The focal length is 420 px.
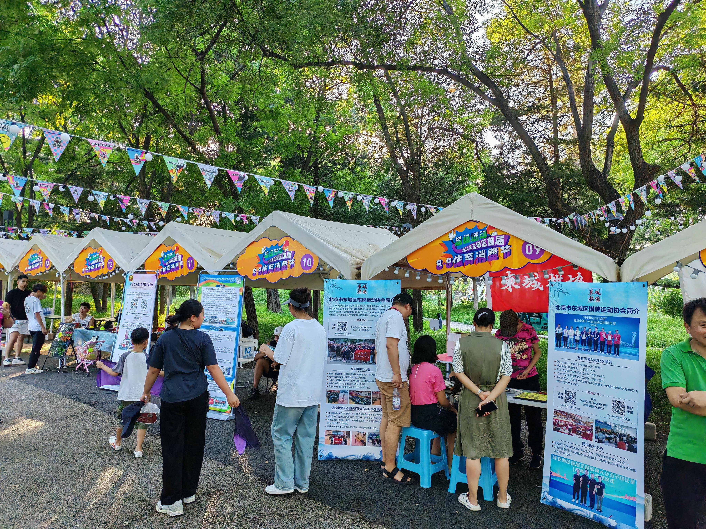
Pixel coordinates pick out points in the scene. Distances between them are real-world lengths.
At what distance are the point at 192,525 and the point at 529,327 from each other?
11.5ft

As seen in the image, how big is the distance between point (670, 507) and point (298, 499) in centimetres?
248

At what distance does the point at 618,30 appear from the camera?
677 cm

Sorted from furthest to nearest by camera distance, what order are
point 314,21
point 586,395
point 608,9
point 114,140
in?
point 114,140 → point 608,9 → point 314,21 → point 586,395

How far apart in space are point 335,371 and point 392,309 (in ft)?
3.20

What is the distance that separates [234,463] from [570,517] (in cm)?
295

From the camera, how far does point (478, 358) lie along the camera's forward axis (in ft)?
10.7

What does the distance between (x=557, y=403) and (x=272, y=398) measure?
180 inches

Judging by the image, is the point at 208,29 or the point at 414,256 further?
the point at 208,29

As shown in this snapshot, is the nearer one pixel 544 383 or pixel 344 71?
pixel 544 383

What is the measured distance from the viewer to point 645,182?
6781 mm

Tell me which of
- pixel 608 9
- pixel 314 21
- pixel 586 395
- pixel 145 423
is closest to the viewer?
pixel 586 395

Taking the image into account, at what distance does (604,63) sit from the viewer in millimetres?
6516

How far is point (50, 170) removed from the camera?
15.2 m

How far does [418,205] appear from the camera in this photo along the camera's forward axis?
26.7 ft

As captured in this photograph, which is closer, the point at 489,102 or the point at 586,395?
the point at 586,395

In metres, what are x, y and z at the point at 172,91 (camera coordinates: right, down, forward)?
(-4.25, -4.09, 9.86)

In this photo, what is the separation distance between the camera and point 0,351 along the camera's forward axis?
33.2 ft

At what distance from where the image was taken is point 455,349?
3447 millimetres

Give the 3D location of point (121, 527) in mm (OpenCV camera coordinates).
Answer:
(-1622, 1841, 2930)

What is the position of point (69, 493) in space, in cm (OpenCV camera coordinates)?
(-233, 188, 344)

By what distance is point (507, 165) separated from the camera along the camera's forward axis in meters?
10.2

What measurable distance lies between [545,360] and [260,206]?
7.31m
